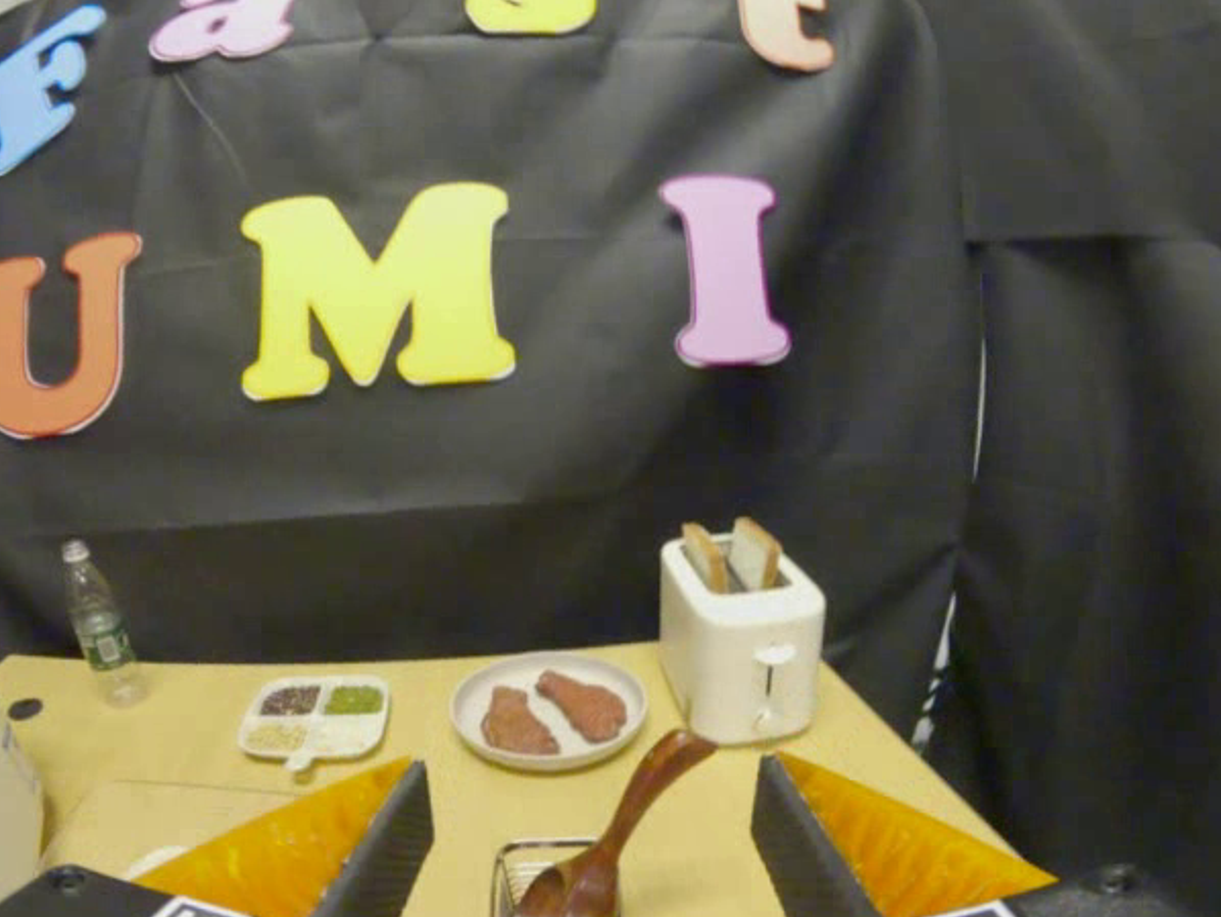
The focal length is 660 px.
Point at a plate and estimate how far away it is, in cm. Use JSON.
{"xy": [511, 672], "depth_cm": 72.0}
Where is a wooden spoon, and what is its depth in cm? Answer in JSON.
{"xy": [564, 913], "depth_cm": 31.3}
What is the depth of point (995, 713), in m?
0.903
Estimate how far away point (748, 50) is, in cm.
74.0
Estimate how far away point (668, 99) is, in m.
0.750
